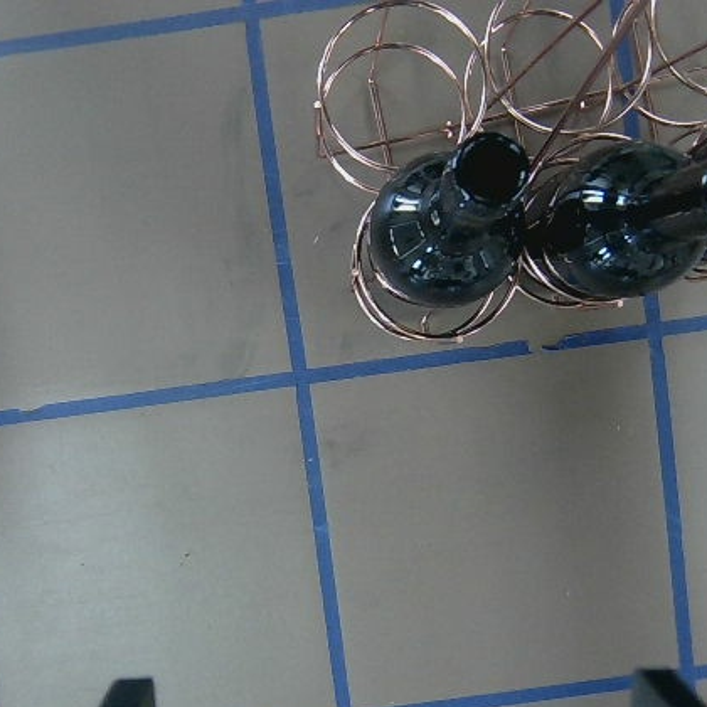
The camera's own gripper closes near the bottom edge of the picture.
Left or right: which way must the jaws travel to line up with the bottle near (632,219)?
Right
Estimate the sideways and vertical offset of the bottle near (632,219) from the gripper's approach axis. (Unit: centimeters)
Right by 11.6 cm / up by 12.1 cm
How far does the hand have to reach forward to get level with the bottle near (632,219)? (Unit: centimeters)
Approx. 18.2 cm
